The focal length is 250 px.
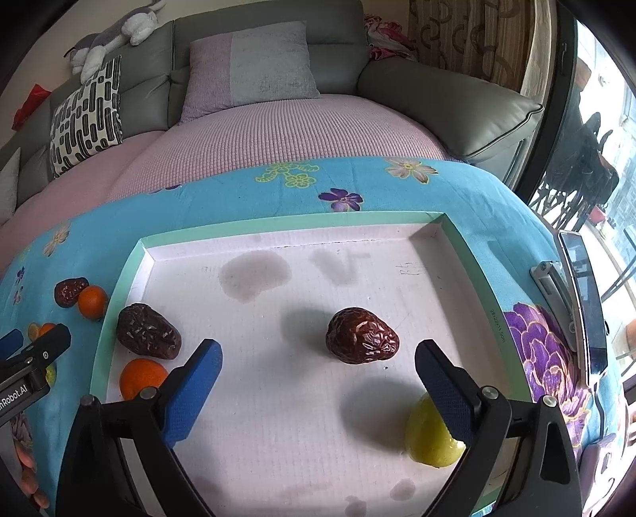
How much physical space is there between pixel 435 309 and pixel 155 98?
1.056m

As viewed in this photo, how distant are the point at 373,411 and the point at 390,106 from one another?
70.5 centimetres

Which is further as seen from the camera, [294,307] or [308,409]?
[294,307]

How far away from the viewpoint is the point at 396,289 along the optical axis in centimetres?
18.6

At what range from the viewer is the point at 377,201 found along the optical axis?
0.258m

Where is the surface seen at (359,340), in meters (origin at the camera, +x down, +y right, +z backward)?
(0.037, 0.024, -0.130)

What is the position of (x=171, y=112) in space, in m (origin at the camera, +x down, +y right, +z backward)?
(-0.601, -0.542, -0.639)

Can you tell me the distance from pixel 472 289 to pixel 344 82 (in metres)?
0.849

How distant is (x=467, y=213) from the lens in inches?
9.80

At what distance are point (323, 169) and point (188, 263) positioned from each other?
0.203 meters

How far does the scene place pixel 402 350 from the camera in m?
0.155

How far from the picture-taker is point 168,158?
366mm

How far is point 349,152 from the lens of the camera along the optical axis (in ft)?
1.184

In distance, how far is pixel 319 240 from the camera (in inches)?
8.40

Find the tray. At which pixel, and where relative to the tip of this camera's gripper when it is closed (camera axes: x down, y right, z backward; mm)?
[278, 223], offset (-78, -32, -68)

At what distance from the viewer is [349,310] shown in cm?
14.3

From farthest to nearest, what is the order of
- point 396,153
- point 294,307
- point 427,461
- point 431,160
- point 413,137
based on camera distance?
point 413,137
point 396,153
point 431,160
point 294,307
point 427,461

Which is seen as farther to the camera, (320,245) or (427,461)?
(320,245)
